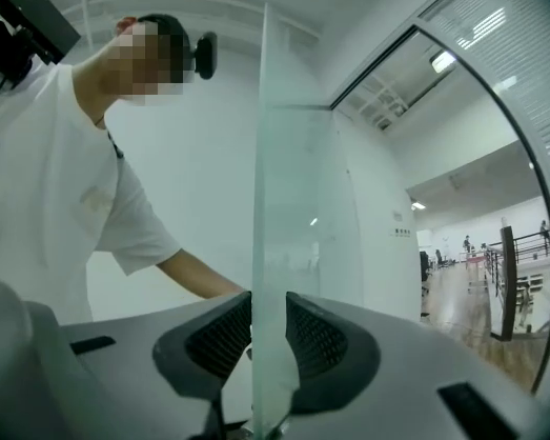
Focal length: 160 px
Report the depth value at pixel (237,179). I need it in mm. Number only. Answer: 907
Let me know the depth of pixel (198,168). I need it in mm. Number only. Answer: 827
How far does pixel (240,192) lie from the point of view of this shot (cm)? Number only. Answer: 90.0
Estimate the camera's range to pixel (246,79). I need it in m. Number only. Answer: 1.106
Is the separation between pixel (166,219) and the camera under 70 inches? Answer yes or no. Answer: Yes.
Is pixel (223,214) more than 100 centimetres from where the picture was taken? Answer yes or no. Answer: No.
